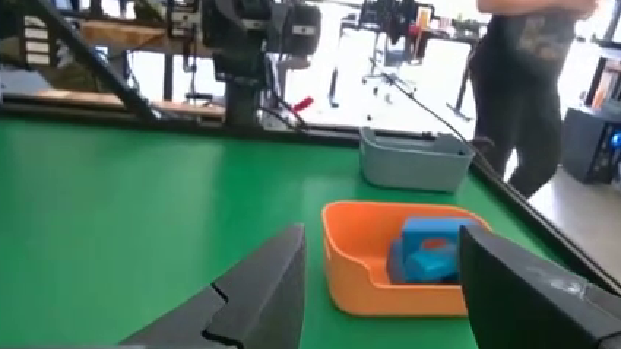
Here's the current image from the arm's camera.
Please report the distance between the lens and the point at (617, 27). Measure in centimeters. 369.3 cm
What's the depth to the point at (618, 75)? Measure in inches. 135.9 in
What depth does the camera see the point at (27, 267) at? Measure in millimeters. 395 mm
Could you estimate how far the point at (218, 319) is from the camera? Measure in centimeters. 6.6 cm
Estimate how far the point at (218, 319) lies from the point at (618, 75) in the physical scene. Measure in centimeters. 422.0 cm
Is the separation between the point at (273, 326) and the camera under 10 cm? yes
